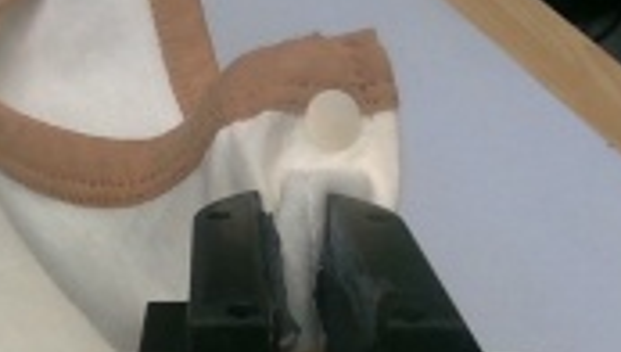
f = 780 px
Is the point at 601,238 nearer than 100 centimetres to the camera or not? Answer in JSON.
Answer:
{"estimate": true}
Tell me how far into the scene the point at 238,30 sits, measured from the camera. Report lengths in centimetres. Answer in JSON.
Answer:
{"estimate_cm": 43}
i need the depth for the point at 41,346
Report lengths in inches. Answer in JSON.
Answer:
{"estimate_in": 11}
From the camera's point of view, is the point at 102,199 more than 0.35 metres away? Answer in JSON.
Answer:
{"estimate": false}
